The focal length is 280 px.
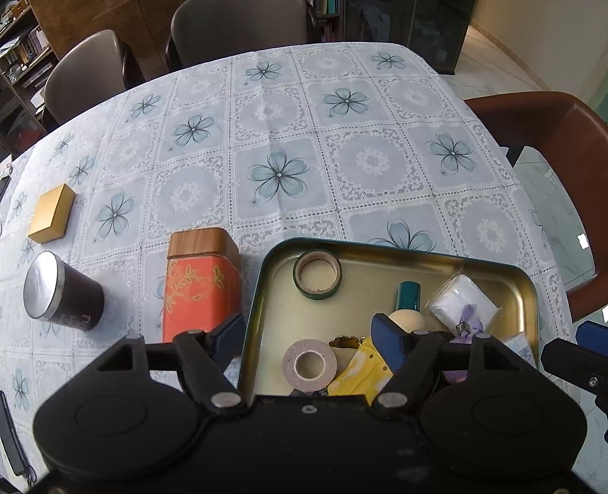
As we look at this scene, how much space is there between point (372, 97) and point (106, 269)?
472 millimetres

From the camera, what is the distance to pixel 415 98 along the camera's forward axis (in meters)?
0.404

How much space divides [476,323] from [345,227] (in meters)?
0.174

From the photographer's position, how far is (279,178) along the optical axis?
0.345 metres

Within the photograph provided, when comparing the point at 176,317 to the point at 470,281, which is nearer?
the point at 176,317

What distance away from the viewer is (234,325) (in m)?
0.132

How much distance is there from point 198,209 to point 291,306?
17.0 centimetres

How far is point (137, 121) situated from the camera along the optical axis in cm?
42.1

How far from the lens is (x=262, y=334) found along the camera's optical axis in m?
0.268

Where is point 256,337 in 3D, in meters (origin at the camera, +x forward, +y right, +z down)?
(0.263, -0.053, 0.084)

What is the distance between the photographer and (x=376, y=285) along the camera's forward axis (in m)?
0.282

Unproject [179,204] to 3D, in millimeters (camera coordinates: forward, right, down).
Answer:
(338, -171, -60)

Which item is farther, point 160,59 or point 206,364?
point 160,59

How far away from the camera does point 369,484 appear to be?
0.120 ft

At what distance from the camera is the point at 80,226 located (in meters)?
0.336

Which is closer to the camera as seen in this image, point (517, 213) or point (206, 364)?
point (206, 364)

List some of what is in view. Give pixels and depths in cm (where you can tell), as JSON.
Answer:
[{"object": "teal tube", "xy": [409, 295], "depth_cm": 25.9}, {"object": "wood-look lid", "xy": [201, 243], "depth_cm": 24.4}, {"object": "silver lid", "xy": [42, 285]}, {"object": "green tape roll", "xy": [317, 274], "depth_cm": 29.0}, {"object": "small gold box", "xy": [53, 218]}, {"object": "table", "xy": [277, 125], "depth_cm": 38.3}]

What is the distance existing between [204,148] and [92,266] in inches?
9.25
